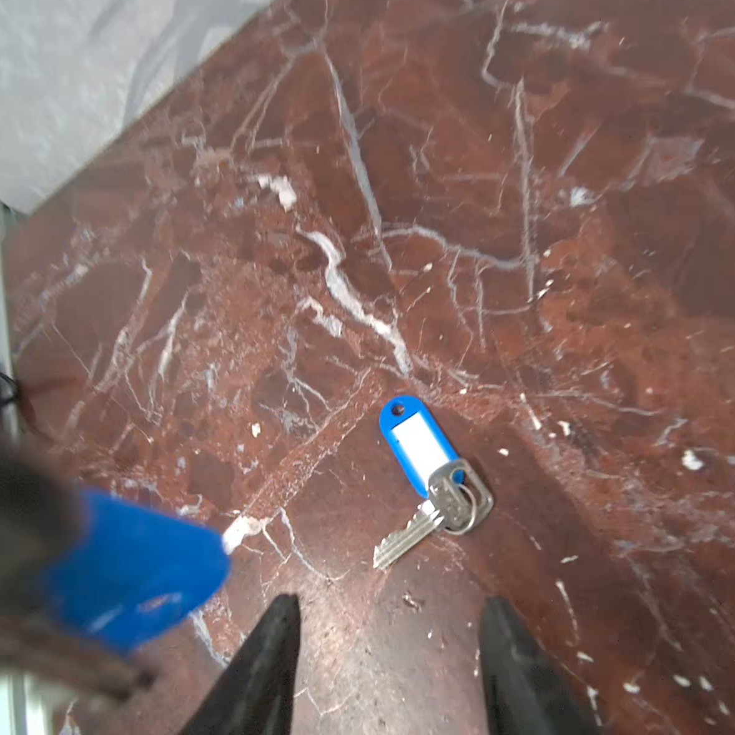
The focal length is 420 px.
Q: If the camera rolled a full turn around its lens axis, which side of the image would the marble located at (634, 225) be on, right or left?
A: right
Q: Treating the image as a 2D array with row 0 at the bottom, is the blue tag located at (418, 441) in a higher-numbered row than the marble?
A: no
Q: A curtain drawn across the picture starting from the right side would cover which first, the key located at (401, 540) or the marble?
A: the marble
Q: Working up from the photo's lower edge, would the blue tag located at (418, 441) be met later than the marble?
A: no
